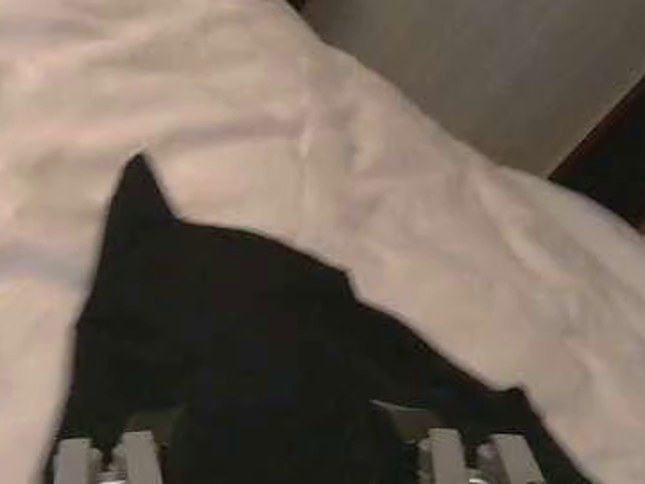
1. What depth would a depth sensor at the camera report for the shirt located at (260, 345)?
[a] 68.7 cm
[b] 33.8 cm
b
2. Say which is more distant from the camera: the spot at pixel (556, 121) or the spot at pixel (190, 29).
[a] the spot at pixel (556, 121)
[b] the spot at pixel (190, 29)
a
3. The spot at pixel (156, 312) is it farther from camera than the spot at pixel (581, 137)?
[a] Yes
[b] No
b
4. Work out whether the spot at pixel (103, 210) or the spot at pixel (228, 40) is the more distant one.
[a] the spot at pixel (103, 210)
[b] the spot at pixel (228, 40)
b
